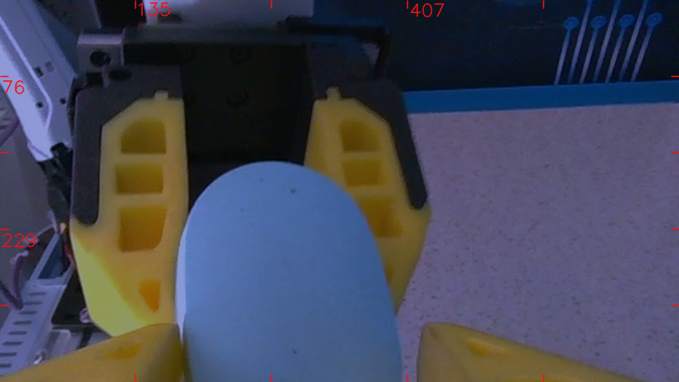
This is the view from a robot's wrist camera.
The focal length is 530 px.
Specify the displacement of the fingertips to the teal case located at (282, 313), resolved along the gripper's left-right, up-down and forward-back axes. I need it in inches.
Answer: Left by 0.1 inches; up by 0.3 inches; forward by 0.1 inches
